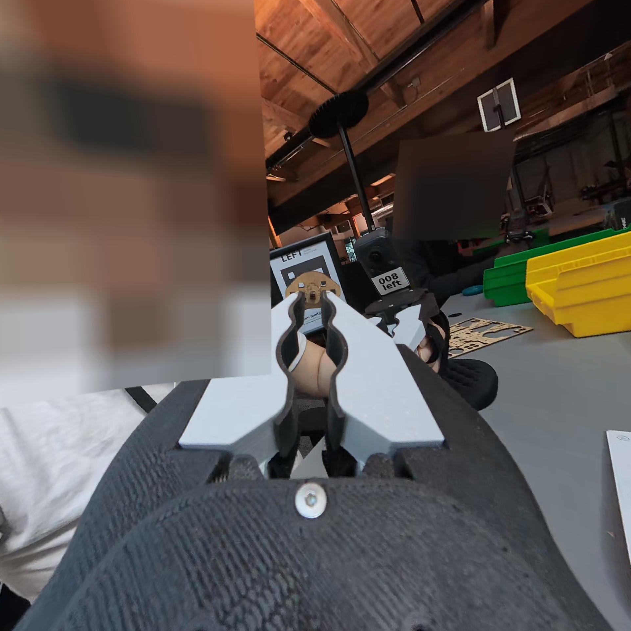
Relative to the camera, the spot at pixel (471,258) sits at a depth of 125 centimetres.
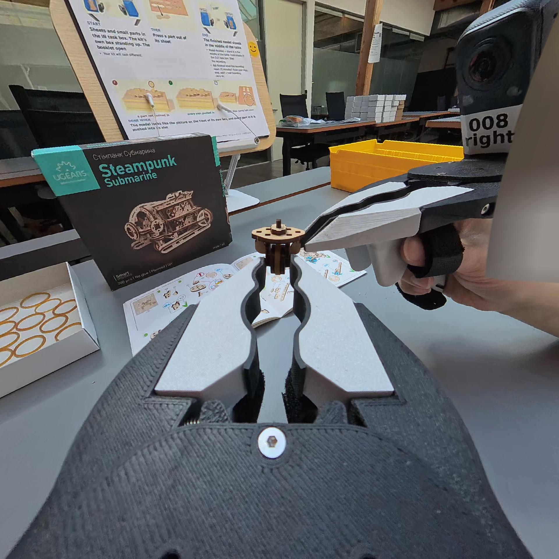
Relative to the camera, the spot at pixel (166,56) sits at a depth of 40 centimetres.
